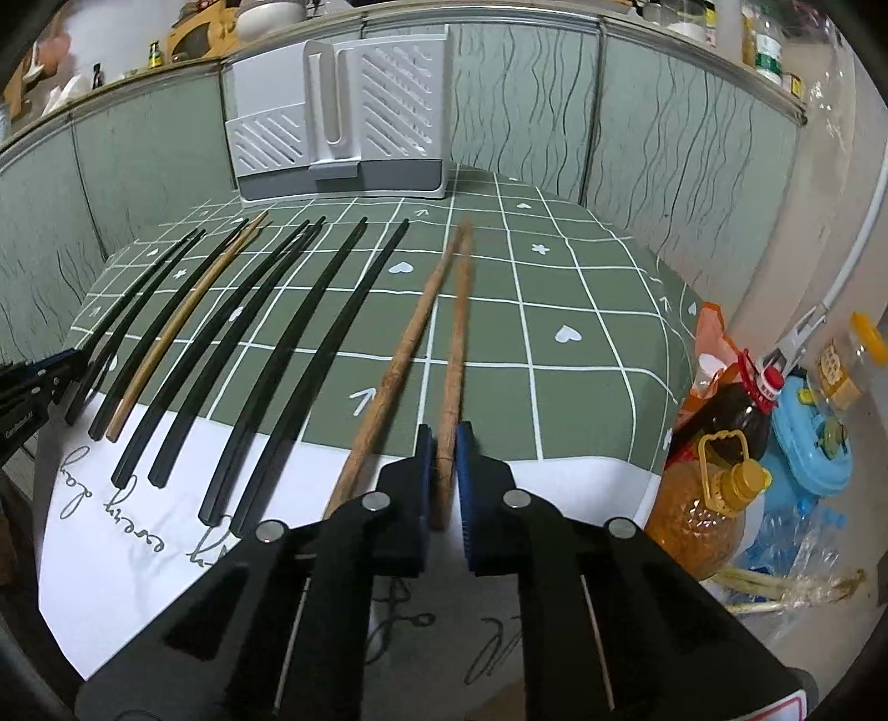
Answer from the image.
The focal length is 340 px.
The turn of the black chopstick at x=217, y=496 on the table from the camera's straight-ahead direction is 12 deg.
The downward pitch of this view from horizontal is 46 deg.
